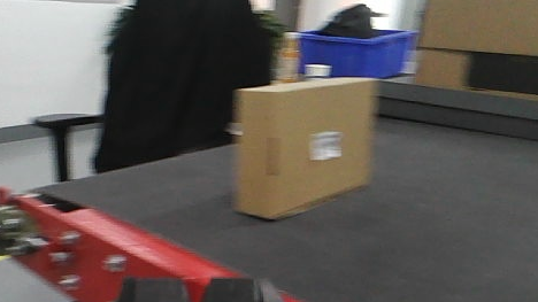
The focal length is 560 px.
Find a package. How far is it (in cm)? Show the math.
Position in the image: (306, 147)
Endpoints: (304, 82), (306, 209)
Apparent span = √((306 - 304)² + (209 - 82)²) = 127 px
Real span ≈ 15.8 cm
Distance from the camera = focal length · real span / apparent span = 560 · 15.8 / 127 = 69.7 cm
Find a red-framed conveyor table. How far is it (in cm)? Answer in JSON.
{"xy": [173, 258], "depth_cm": 55.1}
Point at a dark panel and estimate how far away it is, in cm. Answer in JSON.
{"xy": [531, 76], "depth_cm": 136.1}
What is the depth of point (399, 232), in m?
0.649
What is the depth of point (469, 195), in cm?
77.3
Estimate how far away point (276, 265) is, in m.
0.562
